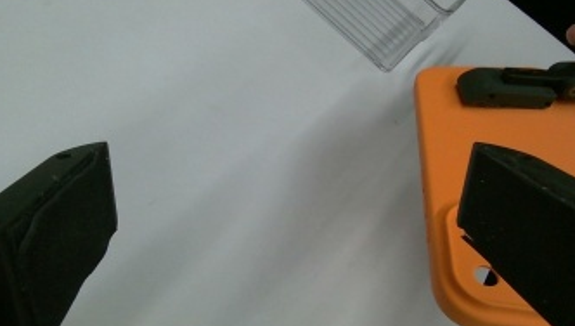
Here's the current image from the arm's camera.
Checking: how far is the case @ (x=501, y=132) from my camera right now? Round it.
approx. 19 cm
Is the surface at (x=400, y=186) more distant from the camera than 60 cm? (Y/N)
N
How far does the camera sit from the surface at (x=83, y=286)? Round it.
approx. 19 cm
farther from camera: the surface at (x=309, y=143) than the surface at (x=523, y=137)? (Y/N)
Y
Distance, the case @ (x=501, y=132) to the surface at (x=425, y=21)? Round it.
approx. 14 cm
